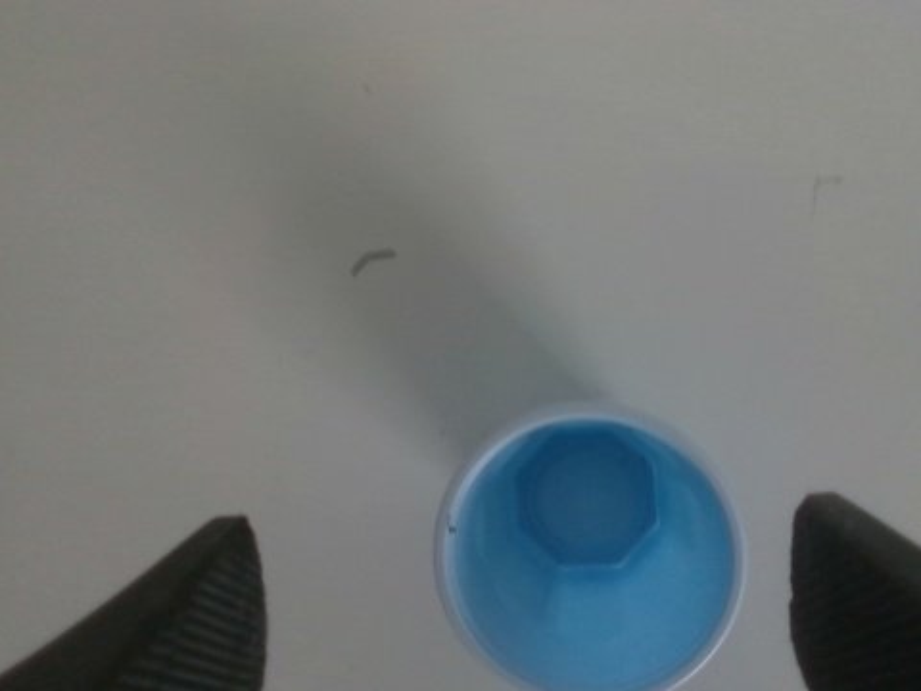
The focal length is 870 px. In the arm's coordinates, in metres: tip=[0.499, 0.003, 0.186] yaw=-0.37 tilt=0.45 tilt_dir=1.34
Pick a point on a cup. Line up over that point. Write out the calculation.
Cup: pixel (590, 549)
Going straight down, the gripper lands at: (562, 466)
Offset right in the picture ≈ 0.008 m
Offset up in the picture ≈ -0.026 m
Picture right, in the arm's axes = (cos(yaw), sin(yaw)) = (cos(-0.37), sin(-0.37)) = (0.932, -0.362)
Picture up, in the arm's axes = (-sin(yaw), cos(yaw)) = (0.362, 0.932)
Move = offset right × picture right + offset up × picture up = 0.008 × (0.932, -0.362) + (-0.026) × (0.362, 0.932) = (-0.002, -0.027) m
New position = tip + move = (0.499, 0.003) + (-0.002, -0.027) = (0.497, -0.024) m
Length of the move = √((-0.002)² + (-0.027)²) = 0.027 m
Already lined up (within 0.02 m)? 0.027 ≥ 0.02, so no
